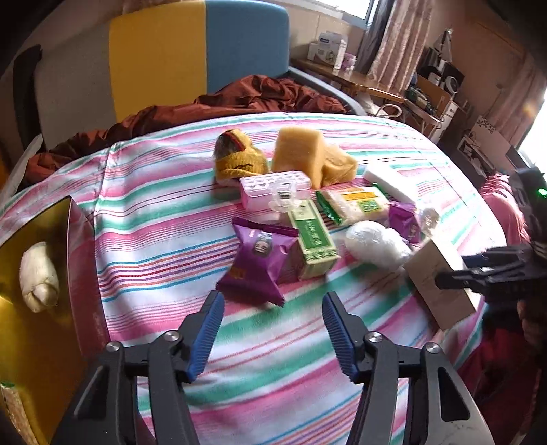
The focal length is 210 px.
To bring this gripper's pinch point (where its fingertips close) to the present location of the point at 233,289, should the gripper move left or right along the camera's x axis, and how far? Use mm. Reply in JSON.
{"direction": "left", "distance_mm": 32}

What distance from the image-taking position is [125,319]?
0.456 ft

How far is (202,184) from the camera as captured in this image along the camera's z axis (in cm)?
23.7

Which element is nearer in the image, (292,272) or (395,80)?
(292,272)

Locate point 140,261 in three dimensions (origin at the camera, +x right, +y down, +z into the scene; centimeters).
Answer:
(-12.5, 2.1, 17.0)

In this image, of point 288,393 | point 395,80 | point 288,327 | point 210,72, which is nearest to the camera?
point 288,393

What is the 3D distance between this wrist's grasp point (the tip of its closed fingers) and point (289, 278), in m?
0.060

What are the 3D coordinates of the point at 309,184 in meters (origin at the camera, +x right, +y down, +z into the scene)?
(0.036, -0.054, 0.200)

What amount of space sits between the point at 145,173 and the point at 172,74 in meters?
0.650

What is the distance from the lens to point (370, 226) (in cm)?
19.4

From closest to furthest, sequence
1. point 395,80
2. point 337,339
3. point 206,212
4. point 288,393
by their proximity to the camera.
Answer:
1. point 337,339
2. point 288,393
3. point 206,212
4. point 395,80

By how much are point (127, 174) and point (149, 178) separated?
49 millimetres

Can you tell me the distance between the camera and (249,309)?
16.5 centimetres

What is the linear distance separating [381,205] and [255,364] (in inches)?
9.02

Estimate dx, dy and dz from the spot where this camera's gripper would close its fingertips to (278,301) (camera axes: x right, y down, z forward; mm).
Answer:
(5, 16, 35)

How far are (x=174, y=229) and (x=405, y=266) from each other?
0.253 m

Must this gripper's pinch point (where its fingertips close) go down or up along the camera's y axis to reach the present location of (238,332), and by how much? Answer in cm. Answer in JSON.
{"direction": "down", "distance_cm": 3.9}

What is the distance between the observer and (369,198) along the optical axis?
0.245m

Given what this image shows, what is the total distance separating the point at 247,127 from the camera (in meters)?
0.327

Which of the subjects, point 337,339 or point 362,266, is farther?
point 362,266

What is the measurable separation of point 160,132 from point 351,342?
38.9 cm

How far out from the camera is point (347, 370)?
6.8 centimetres

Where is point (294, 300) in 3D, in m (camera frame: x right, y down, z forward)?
(0.019, 0.053, 0.176)

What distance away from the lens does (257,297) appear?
173 millimetres

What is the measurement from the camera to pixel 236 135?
0.212 metres

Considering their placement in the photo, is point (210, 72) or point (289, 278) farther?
point (210, 72)

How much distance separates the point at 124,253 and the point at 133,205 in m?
0.070
